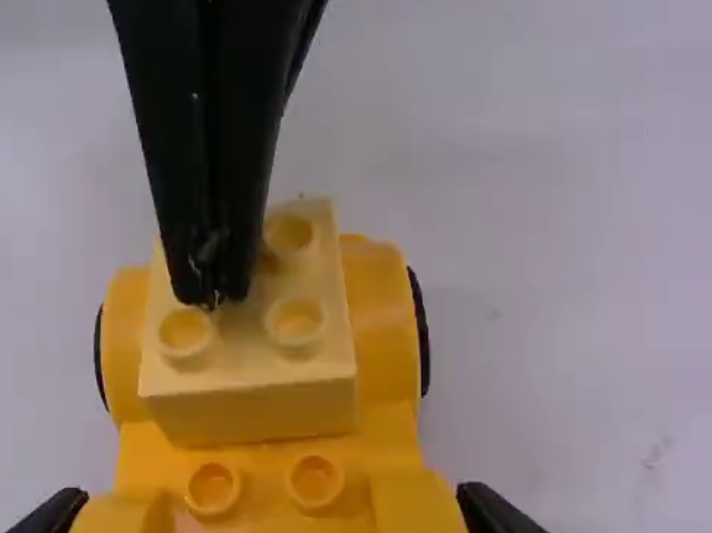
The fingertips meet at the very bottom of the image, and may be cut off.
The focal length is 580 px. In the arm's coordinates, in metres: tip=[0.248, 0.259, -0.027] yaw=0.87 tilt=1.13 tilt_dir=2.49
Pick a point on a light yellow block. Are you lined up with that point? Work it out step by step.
Light yellow block: at (222, 373)
Going straight down, the gripper lands at: (276, 520)
Offset right in the image: about -0.005 m
Offset up in the image: about 0.014 m
Image right, in the arm's axes = (cos(yaw), sin(yaw)) = (cos(0.87), sin(0.87)) = (0.645, 0.764)
Image up, in the arm's axes = (-sin(yaw), cos(yaw)) = (-0.764, 0.645)
Move = offset right * image right + offset up * image up = -0.005 * (0.645, 0.764) + 0.014 * (-0.764, 0.645) = (-0.014, 0.005) m
Target = tip + move = (0.248, 0.259) + (-0.014, 0.005) = (0.234, 0.264) m
Length of the move = sqrt((-0.014)^2 + 0.005^2) = 0.015 m
Lined up (within 0.02 m)? 0.015 < 0.02, so yes
